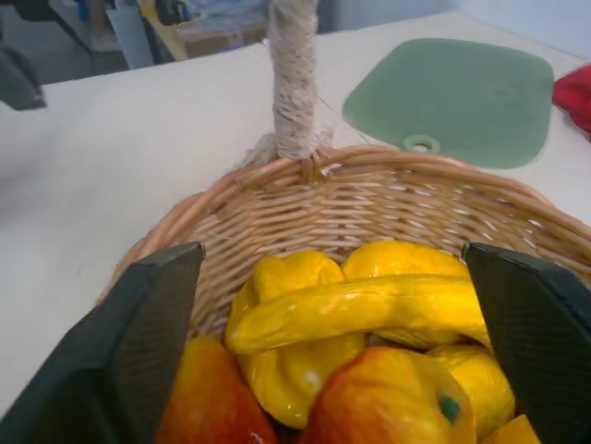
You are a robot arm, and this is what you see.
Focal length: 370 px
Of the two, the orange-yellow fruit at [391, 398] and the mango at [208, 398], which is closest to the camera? The orange-yellow fruit
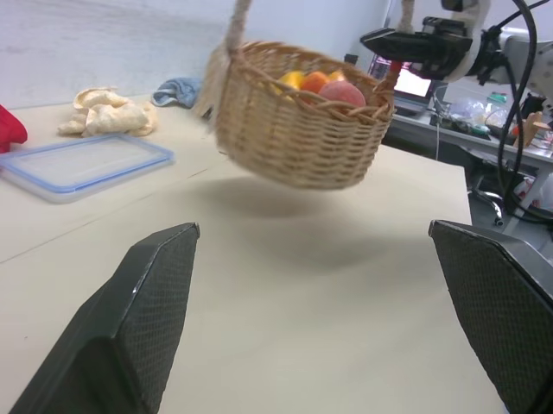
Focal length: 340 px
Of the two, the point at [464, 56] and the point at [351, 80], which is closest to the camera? The point at [464, 56]
